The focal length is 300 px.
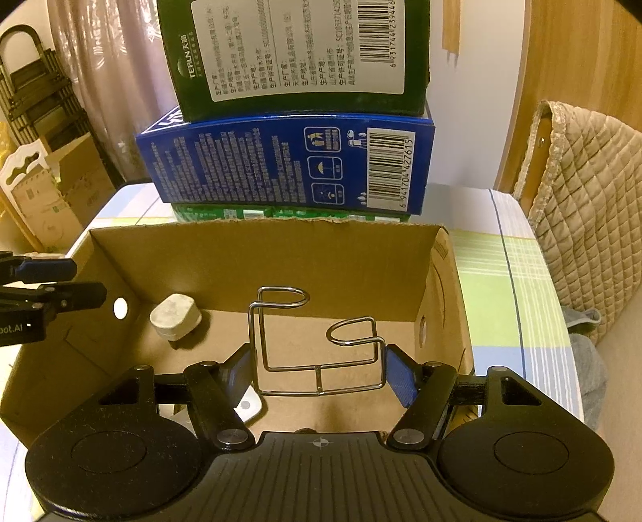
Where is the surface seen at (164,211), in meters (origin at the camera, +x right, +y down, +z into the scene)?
(-0.272, -0.115, 0.465)

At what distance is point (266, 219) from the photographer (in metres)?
0.211

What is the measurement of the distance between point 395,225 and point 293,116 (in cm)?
11.1

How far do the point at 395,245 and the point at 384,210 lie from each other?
0.056 m

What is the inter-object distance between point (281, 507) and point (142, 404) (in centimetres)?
4.5

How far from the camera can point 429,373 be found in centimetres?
9.1

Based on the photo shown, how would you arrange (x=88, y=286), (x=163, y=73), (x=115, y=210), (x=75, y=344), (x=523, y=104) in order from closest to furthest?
(x=88, y=286)
(x=75, y=344)
(x=523, y=104)
(x=115, y=210)
(x=163, y=73)

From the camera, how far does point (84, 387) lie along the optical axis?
0.222m

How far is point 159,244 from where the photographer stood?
0.243m

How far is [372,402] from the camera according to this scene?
247 millimetres

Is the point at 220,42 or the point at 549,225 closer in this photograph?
the point at 220,42

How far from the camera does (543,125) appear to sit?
0.972 feet

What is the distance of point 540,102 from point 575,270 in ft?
1.044

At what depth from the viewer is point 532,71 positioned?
0.260m

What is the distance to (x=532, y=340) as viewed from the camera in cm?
26.1

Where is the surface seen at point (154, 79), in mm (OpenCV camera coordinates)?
(-782, -931, 1026)

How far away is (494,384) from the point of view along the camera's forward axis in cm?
7.2

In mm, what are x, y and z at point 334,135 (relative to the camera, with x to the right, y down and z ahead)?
(11, -107, 209)

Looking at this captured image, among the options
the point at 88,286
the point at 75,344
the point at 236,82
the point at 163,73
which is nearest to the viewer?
the point at 88,286

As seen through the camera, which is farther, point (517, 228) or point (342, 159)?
point (517, 228)

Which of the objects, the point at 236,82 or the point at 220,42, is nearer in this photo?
the point at 220,42

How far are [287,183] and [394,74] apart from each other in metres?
0.130

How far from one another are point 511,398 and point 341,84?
0.679 feet
